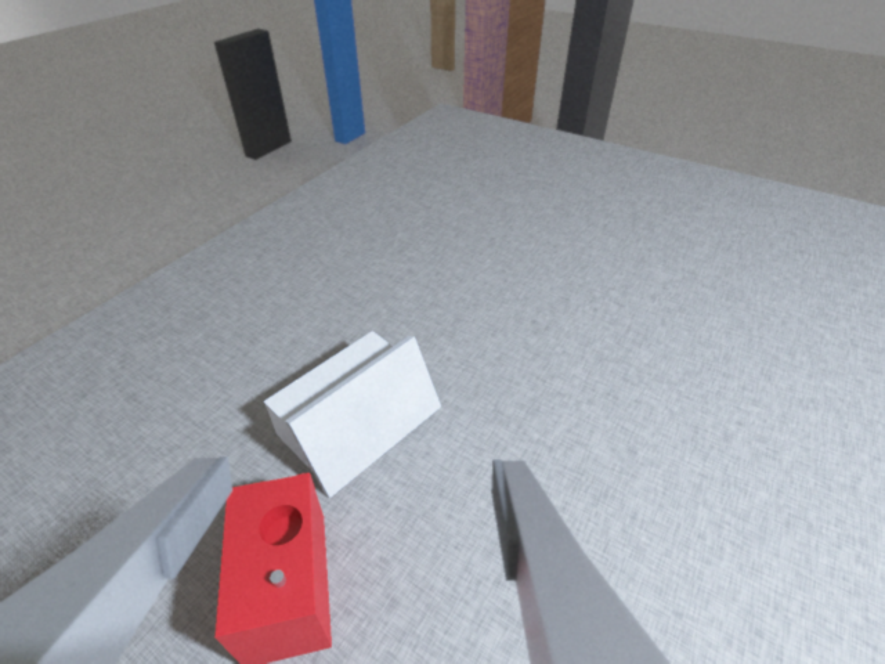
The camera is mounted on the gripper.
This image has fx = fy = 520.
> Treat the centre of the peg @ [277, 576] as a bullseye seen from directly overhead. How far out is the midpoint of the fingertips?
93 millimetres
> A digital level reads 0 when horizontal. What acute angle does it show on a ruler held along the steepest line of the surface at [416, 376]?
65°
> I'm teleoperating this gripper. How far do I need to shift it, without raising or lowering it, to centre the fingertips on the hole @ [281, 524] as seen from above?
122 millimetres
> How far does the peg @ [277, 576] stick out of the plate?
7 millimetres
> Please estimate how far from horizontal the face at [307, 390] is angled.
0°
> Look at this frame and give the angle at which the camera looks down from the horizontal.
44°
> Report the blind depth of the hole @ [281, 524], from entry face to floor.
16 millimetres
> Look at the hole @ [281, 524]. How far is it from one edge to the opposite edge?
28 millimetres
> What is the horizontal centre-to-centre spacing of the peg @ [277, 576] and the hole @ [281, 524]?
36 millimetres
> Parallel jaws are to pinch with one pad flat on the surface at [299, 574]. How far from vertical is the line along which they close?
0°
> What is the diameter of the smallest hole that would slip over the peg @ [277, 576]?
8 millimetres
